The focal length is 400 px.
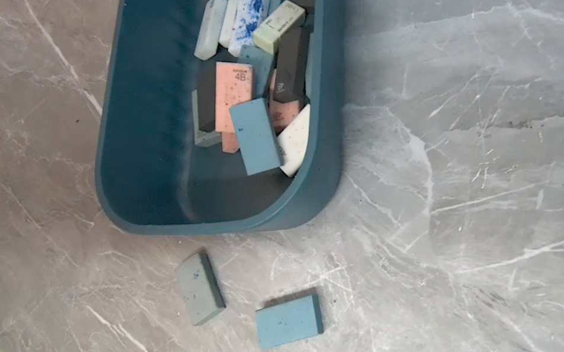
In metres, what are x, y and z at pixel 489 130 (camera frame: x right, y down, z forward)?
(0.132, -0.028, 0.235)

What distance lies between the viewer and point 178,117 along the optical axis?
0.357 metres

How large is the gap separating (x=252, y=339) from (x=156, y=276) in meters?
0.102

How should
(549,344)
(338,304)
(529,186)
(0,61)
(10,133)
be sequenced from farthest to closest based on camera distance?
1. (0,61)
2. (10,133)
3. (338,304)
4. (529,186)
5. (549,344)

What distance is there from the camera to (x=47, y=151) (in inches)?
17.82

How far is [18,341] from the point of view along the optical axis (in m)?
0.404

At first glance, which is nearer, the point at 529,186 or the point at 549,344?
the point at 549,344

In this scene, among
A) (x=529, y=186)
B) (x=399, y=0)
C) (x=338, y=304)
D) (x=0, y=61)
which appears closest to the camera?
(x=529, y=186)

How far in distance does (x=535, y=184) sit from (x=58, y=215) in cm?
40.7

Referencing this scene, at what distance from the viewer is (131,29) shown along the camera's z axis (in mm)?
335

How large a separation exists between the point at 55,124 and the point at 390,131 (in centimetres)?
34.3

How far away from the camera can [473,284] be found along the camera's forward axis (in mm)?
216

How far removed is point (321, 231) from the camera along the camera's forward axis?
27.8 centimetres

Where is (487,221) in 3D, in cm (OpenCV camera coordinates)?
(12.5, 2.6, 22.2)

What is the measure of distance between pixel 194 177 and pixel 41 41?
27.3 centimetres

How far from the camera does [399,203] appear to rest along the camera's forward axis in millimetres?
254

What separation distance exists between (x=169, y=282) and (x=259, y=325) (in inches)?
3.75

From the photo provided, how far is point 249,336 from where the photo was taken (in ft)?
0.938

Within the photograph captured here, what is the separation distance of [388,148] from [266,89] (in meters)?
0.100

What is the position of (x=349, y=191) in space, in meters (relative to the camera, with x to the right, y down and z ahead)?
(0.048, 0.010, 0.275)

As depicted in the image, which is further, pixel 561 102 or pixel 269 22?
pixel 269 22

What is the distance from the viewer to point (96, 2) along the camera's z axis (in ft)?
1.562

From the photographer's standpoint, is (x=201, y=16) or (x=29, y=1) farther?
(x=29, y=1)
